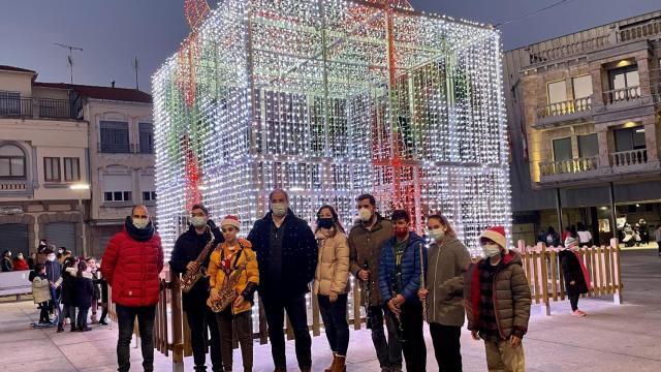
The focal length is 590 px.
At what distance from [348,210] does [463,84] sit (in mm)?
3433

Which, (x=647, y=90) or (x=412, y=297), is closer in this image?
(x=412, y=297)

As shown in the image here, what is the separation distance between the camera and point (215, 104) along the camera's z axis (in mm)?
10109

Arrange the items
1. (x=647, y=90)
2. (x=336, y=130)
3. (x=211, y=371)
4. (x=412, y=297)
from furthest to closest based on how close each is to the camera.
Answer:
(x=647, y=90), (x=336, y=130), (x=211, y=371), (x=412, y=297)

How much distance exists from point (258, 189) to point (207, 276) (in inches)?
131

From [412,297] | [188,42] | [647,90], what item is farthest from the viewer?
[647,90]

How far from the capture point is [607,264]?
412 inches

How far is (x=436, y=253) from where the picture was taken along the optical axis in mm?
5301

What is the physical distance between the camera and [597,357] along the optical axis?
652cm

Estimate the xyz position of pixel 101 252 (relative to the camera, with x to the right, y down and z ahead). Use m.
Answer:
(-12.23, 3.56, 31.67)

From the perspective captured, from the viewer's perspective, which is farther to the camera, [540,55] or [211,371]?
[540,55]

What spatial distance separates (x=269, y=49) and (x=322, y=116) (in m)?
1.68

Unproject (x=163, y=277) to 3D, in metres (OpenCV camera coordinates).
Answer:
(-2.23, 1.22, 7.91)

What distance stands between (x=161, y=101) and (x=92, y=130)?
2043cm

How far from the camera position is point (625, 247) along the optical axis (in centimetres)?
3086

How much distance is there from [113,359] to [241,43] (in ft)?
16.5

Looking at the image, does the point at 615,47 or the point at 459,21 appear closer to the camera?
the point at 459,21

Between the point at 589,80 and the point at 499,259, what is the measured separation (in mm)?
28018

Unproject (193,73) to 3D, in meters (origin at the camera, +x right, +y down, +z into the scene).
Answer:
(-2.53, -2.07, 10.96)

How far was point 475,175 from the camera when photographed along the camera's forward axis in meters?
12.0

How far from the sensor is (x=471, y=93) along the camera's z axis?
39.2 feet

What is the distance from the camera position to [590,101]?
29562 millimetres

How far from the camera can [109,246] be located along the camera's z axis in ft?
19.9
